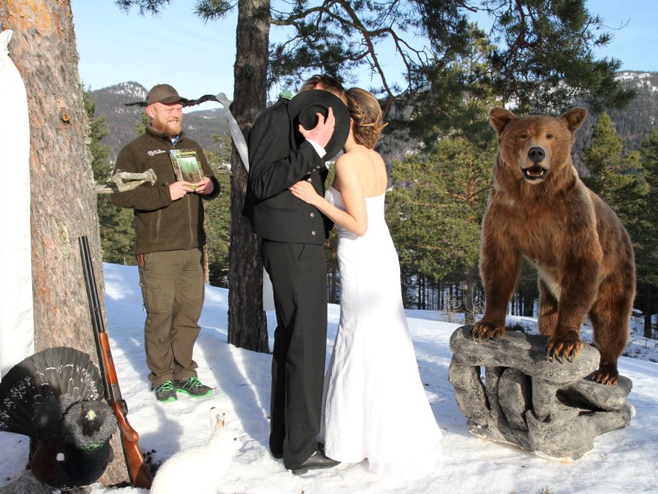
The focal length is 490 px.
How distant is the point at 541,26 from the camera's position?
15.0 ft

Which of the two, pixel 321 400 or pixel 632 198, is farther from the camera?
pixel 632 198

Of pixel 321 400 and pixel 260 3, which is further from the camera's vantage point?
pixel 260 3

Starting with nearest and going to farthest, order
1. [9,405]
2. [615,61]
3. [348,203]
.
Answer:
[9,405] → [348,203] → [615,61]

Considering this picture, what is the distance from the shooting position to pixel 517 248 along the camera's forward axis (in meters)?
2.78

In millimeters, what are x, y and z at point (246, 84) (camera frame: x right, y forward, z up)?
(-788, 4665, 1549)

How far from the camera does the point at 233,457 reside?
2.77 metres

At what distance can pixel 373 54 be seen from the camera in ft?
19.3

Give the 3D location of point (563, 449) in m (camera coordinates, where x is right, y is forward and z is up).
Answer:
(1.25, 2.64, -1.08)

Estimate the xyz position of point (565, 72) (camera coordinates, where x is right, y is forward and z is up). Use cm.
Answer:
(214, 447, 158)

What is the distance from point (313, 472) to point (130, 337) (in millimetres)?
3560

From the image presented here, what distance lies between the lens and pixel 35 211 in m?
2.37

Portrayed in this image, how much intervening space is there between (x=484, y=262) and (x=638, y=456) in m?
1.35

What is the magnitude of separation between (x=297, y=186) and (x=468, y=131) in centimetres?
368

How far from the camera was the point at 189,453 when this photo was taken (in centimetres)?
214

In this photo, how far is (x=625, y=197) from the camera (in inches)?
714

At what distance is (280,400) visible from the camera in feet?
8.82

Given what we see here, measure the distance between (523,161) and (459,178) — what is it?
15.9 m

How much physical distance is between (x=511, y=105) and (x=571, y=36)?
85 centimetres

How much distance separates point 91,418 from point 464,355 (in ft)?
6.45

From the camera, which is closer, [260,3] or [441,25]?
[260,3]

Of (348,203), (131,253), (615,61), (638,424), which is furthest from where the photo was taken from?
(131,253)

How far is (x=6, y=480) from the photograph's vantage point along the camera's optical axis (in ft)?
8.61
